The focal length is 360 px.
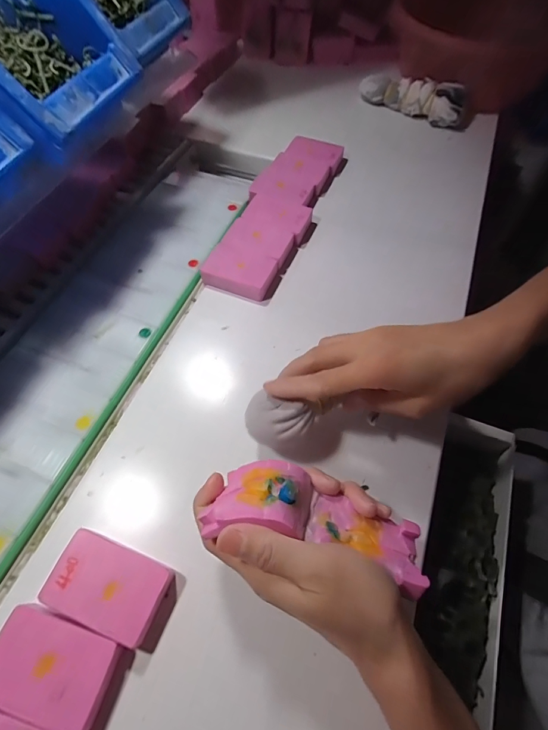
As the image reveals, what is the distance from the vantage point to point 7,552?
0.249m

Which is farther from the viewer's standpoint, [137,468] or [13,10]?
[137,468]

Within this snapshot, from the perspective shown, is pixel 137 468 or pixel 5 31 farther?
pixel 137 468

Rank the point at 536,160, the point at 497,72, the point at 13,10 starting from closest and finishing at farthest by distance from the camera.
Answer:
the point at 13,10
the point at 497,72
the point at 536,160

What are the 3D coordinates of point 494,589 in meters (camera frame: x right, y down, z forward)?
(0.169, 0.172, 0.279)

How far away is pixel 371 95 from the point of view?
0.521 metres

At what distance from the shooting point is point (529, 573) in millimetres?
300

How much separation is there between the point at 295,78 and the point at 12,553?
0.711 metres

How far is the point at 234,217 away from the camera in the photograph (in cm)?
41.9

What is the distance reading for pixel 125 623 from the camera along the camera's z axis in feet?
0.723

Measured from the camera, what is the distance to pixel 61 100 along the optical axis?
0.877ft

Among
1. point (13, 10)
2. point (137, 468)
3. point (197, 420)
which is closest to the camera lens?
point (13, 10)

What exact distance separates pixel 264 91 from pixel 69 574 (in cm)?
69.0

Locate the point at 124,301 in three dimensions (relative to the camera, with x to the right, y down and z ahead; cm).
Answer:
(-14.6, -6.2, 35.6)

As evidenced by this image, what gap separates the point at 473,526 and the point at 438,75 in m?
0.568

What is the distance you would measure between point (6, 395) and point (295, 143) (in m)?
0.430

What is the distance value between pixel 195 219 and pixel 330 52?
0.416m

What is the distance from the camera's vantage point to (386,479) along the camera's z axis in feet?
0.917

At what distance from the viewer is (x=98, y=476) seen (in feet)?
2.171

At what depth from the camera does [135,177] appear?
0.455 metres

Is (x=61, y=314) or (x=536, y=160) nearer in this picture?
(x=61, y=314)

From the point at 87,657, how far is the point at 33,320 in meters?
0.283

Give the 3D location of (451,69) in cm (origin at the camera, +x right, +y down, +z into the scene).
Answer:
(23.4, -38.9, 47.8)
